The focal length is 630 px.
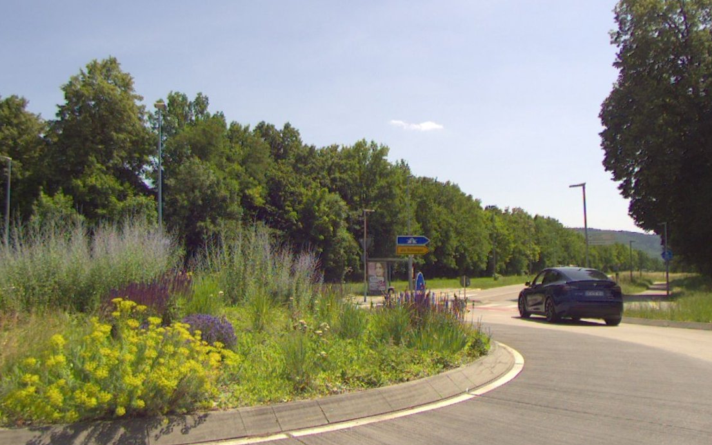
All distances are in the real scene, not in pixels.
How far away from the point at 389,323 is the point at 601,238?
2075 centimetres

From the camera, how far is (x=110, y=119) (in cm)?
4886

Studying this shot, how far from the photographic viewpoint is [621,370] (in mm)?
8332

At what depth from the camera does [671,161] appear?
42.4m

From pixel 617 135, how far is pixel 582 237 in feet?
71.0

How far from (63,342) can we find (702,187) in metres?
46.2

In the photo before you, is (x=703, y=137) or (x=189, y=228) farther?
(x=189, y=228)

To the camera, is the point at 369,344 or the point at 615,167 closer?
the point at 369,344

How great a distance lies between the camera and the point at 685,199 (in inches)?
1785

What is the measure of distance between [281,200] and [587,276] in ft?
148

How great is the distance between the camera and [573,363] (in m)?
8.71

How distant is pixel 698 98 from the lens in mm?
49320

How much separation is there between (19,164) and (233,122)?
764 inches

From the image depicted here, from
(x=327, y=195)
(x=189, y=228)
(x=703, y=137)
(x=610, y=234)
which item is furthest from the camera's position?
(x=327, y=195)

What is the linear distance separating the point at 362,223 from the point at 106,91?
31.1 metres

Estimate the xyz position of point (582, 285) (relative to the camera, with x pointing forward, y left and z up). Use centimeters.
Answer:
(1758, -603, -164)

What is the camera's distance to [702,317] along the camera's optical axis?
17464mm

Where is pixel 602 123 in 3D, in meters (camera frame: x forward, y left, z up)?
(48.68, -18.04, 6.99)

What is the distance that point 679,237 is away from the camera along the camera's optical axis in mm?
46890

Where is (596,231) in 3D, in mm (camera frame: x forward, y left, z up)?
(27168, -9876, -382)

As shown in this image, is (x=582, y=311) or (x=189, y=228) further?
(x=189, y=228)

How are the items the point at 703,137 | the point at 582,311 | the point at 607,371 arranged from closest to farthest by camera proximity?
1. the point at 607,371
2. the point at 582,311
3. the point at 703,137

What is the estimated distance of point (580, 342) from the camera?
1125cm
